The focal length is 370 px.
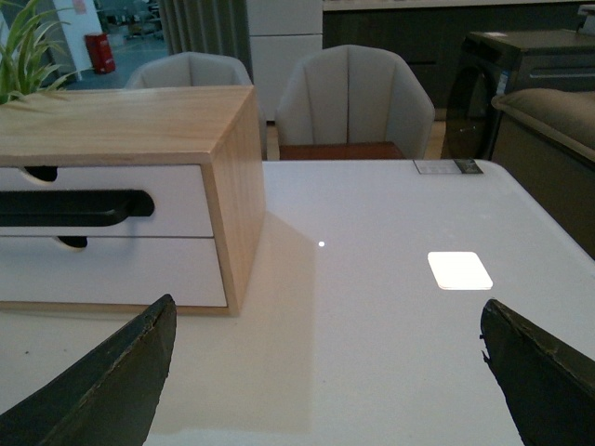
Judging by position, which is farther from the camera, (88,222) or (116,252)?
(116,252)

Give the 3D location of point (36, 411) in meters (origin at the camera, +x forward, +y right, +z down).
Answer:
(0.061, -0.043, 0.031)

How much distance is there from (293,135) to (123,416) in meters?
1.139

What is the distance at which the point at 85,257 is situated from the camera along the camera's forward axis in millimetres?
404

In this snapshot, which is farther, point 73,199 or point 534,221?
point 534,221

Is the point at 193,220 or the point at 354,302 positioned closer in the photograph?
the point at 193,220

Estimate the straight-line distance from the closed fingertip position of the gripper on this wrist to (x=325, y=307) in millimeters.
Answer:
384

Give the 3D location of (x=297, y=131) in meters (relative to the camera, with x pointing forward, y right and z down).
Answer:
(1.168, -0.003, -0.303)

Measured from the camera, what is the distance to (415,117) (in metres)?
1.099

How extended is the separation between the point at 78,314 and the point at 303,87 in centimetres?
92.0

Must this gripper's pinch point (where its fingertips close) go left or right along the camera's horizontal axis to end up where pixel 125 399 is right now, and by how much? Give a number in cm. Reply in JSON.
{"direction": "left", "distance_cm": 4.3}

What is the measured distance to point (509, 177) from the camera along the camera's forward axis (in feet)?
2.561

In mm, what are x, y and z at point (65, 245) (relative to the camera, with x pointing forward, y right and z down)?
(397, -251, 20)

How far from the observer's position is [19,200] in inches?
13.93

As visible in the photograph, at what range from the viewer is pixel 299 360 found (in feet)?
1.345

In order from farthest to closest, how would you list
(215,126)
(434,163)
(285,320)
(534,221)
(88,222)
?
(434,163)
(534,221)
(285,320)
(215,126)
(88,222)

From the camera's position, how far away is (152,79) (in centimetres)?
116.8

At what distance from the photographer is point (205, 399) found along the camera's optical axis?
373 mm

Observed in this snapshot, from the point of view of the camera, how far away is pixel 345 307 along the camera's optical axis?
1.559 ft

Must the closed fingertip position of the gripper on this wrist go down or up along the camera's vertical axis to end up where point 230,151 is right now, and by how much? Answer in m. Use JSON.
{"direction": "up", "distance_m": 0.103}

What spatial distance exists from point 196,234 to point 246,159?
14.9 centimetres

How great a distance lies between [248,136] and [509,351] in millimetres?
456

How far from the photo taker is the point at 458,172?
801mm

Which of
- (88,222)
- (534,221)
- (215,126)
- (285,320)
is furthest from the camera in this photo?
(534,221)

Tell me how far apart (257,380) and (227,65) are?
1044 millimetres

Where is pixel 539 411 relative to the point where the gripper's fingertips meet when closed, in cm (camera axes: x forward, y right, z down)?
(-2.2, 4.4, 1.7)

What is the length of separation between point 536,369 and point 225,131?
350 mm
